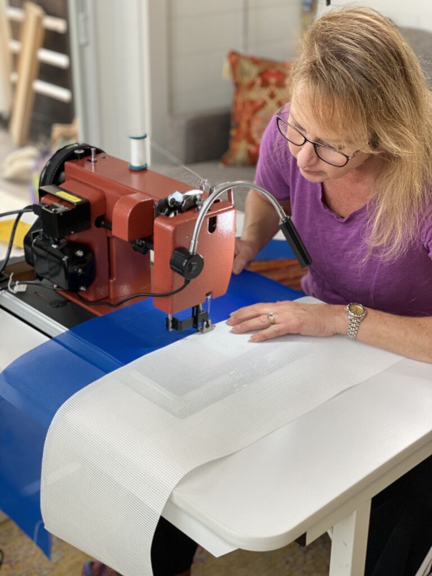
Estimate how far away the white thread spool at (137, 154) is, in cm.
140.9
